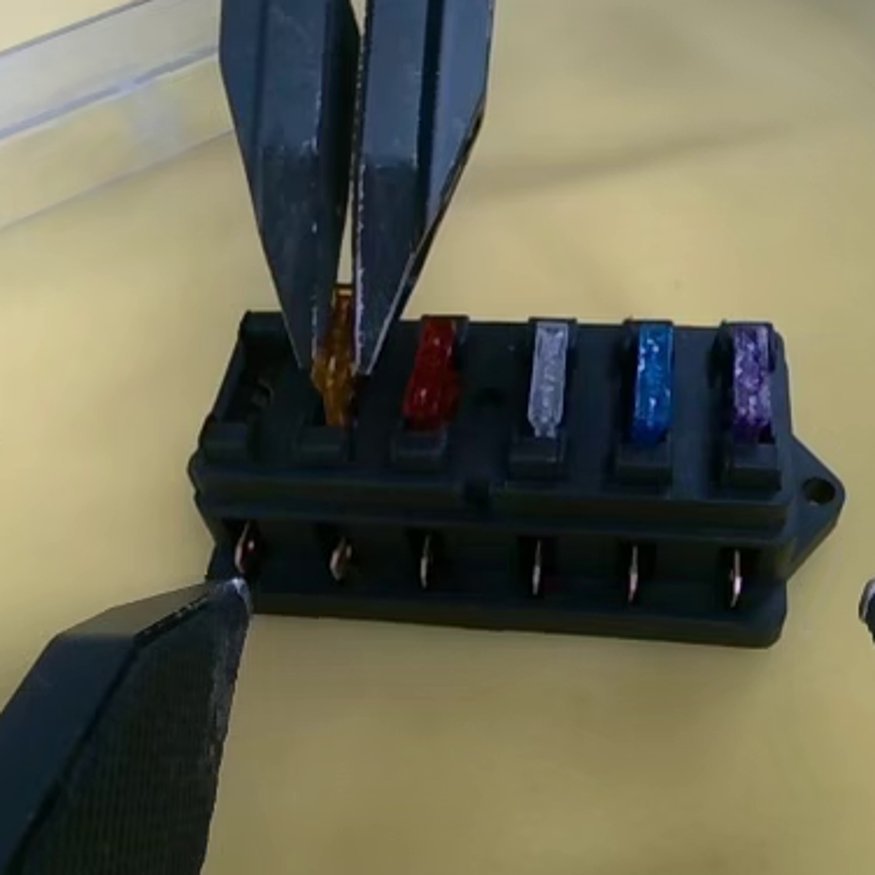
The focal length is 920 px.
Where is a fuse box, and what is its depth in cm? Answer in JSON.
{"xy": [548, 473], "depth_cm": 13.6}
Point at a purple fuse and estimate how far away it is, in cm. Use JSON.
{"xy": [750, 338], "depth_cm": 14.5}
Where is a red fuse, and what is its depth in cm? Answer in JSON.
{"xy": [429, 408], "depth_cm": 14.2}
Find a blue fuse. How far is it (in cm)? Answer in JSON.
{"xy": [657, 333], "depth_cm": 14.6}
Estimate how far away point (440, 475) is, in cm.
13.9
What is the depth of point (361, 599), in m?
0.154
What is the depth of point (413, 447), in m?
0.139
